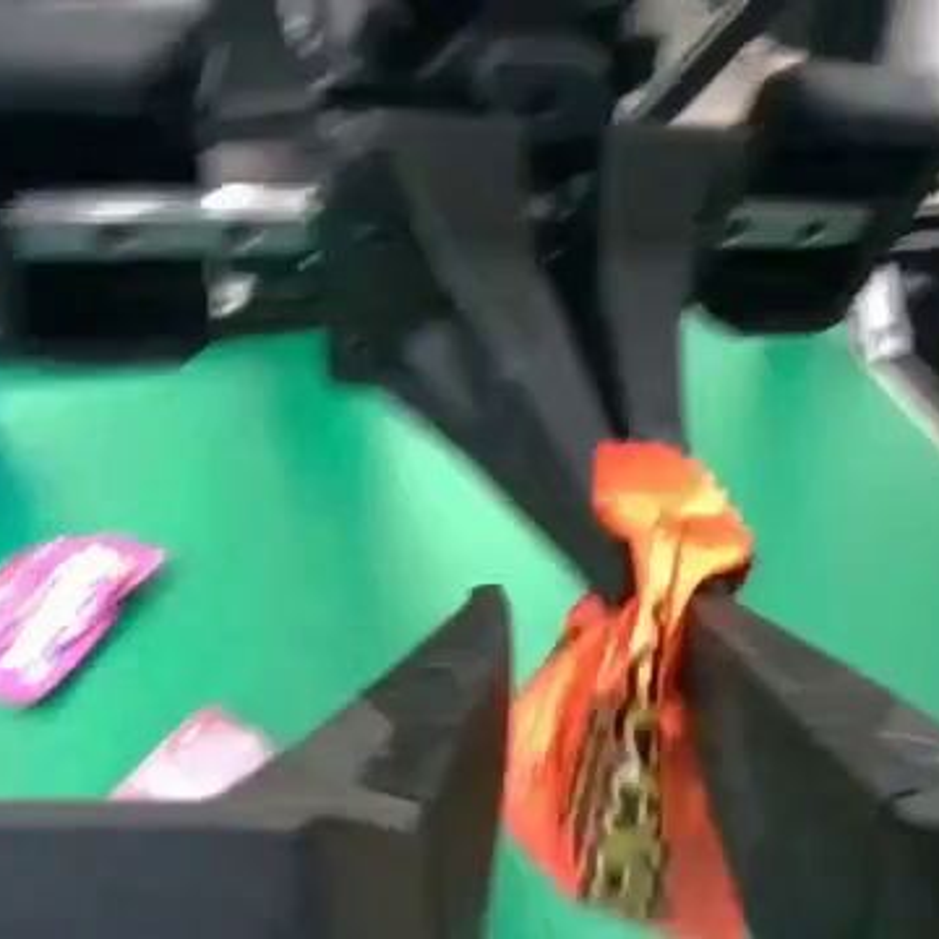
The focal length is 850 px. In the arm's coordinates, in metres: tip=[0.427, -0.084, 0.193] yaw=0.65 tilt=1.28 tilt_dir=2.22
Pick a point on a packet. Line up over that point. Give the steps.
Packet: pixel (632, 692)
Spot straight below the gripper: (599, 624)
Offset right in the image ~ 0.003 m
Offset up in the image ~ -0.010 m
Image right, in the arm's axes = (cos(yaw), sin(yaw)) = (cos(0.65), sin(0.65)) = (0.796, 0.605)
Image up, in the arm's axes = (-sin(yaw), cos(yaw)) = (-0.605, 0.796)
Move = offset right * image right + offset up * image up = 0.003 * (0.796, 0.605) + (-0.010) * (-0.605, 0.796) = (0.008, -0.006) m
New position = tip + move = (0.427, -0.084) + (0.008, -0.006) = (0.435, -0.090) m
Distance to move = sqrt(0.008**2 + (-0.006)**2) = 0.010 m
Already lined up (within 0.02 m)? 0.010 < 0.02, so yes
